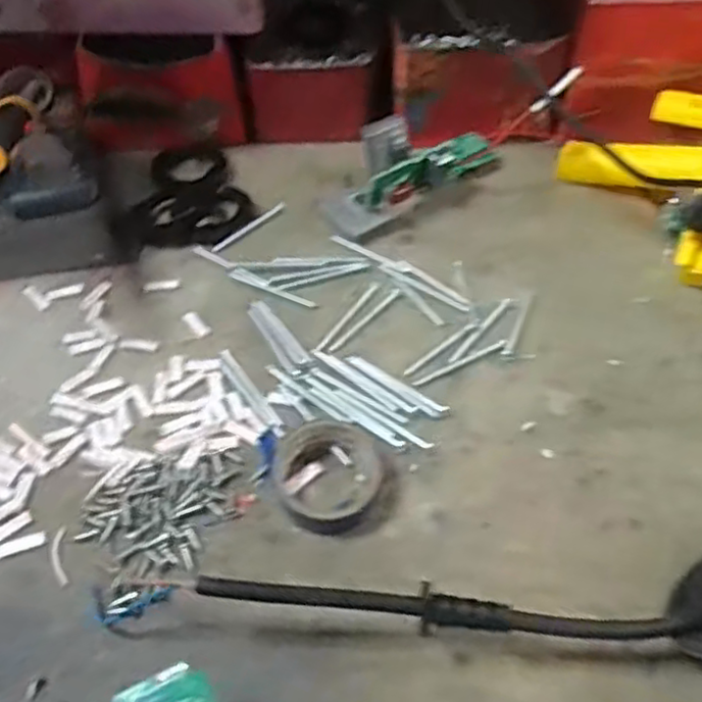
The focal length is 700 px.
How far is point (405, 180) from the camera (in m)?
0.491
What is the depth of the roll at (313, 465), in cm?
35.2
